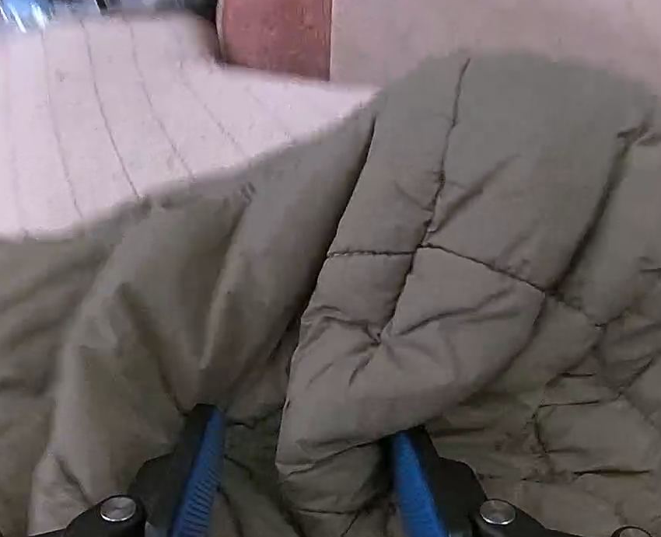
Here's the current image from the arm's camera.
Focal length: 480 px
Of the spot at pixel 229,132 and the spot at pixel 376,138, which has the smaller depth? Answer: spot at pixel 376,138
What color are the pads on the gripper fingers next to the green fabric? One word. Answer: Blue
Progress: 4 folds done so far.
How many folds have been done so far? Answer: 4 folds have been done so far.
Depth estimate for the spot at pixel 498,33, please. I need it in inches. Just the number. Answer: 12
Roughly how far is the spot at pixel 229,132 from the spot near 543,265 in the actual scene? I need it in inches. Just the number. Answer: 9
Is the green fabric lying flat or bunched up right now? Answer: bunched up
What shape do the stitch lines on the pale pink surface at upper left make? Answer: They make long, roughly parallel lines.
